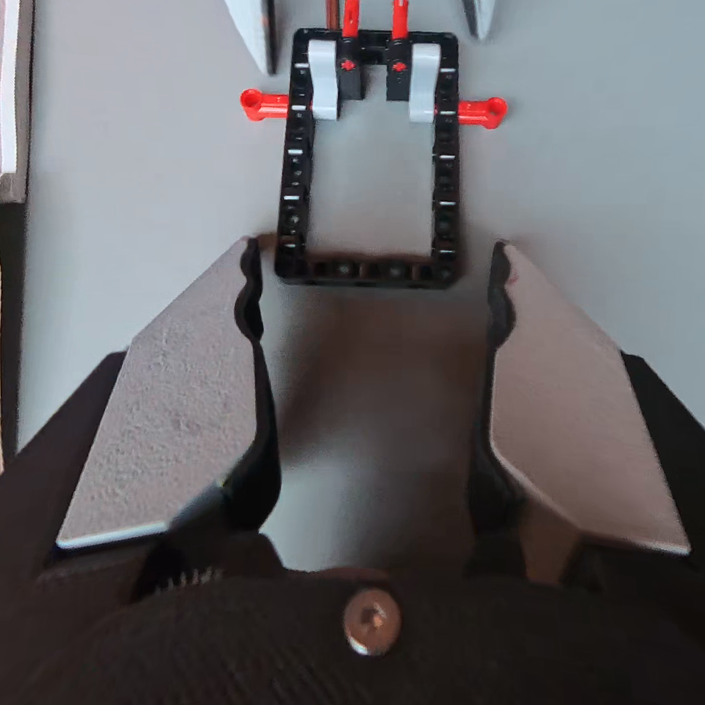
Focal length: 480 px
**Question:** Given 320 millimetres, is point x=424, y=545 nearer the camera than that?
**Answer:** yes

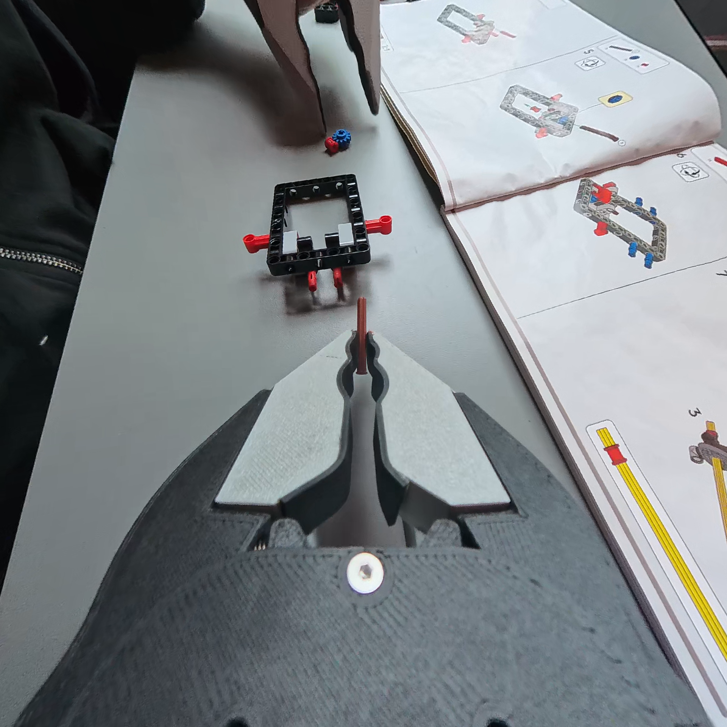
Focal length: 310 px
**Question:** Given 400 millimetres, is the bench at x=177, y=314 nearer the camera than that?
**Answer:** yes

